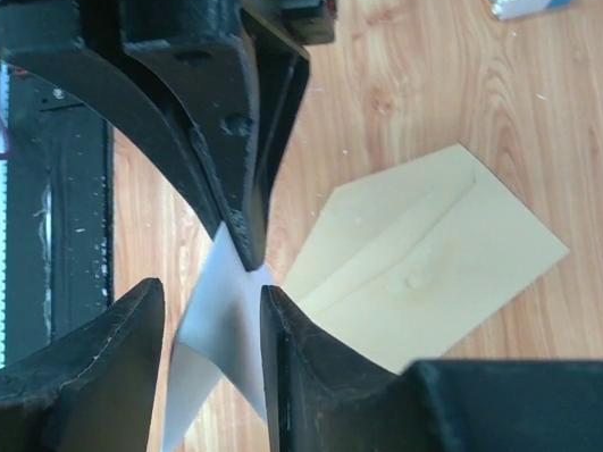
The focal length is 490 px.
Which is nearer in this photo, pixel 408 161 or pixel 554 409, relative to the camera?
pixel 554 409

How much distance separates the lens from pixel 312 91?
48.5cm

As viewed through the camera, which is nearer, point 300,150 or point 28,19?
point 28,19

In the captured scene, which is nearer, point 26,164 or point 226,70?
point 226,70

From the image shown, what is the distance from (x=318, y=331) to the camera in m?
0.103

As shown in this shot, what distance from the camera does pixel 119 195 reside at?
48.5 cm

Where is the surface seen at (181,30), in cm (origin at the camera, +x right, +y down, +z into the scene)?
(-2.2, -3.5, 8.5)

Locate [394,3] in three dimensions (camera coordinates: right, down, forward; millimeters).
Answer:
(88, -215, 492)

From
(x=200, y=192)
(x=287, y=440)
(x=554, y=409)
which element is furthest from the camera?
(x=200, y=192)

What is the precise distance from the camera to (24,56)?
90 millimetres

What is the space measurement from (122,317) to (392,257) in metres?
0.364

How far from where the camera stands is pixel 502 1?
458 millimetres

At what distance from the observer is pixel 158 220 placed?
1.564 feet

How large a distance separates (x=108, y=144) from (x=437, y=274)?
350 mm

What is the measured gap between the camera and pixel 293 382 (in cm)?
8.0

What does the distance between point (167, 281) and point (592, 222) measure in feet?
1.234

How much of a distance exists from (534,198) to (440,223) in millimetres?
80

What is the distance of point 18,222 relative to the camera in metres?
0.487

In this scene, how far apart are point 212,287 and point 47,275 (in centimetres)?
41.1

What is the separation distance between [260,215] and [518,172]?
34.5 centimetres

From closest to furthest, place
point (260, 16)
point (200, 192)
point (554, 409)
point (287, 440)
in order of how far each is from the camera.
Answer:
point (554, 409), point (287, 440), point (260, 16), point (200, 192)

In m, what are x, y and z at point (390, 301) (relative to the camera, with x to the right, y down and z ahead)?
(0.076, 0.067, 0.444)

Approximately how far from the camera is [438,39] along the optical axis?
482mm
